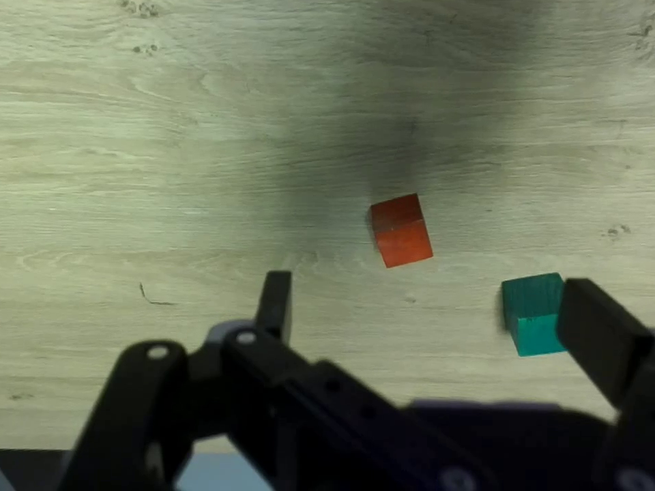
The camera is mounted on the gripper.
[request] To put the orange block at <398, 219> on the opposite side of the green block at <531, 294> in the camera's view, should it be moved right or left?
[reply] right
[request] Pushing the orange block at <398, 219> over toward the green block at <531, 294>: left or right, camera view?
[reply] right
[request] Scanning upward from the bottom edge of the image, which of the green block at <531, 294> or the orange block at <398, 219> do you hit last?
[reply] the orange block
